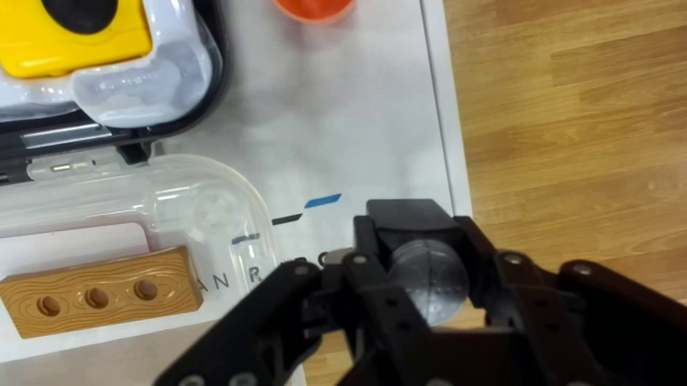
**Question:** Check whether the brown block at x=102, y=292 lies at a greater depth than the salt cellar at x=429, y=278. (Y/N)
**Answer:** Y

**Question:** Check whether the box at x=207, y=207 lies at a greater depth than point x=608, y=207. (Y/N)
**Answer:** N

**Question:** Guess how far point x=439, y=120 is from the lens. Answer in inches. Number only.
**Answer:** 8.5

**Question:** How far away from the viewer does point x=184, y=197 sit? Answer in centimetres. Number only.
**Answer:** 22.2

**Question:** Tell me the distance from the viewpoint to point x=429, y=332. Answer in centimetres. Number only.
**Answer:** 8.8

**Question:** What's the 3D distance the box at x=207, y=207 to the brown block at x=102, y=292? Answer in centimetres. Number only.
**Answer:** 8.1

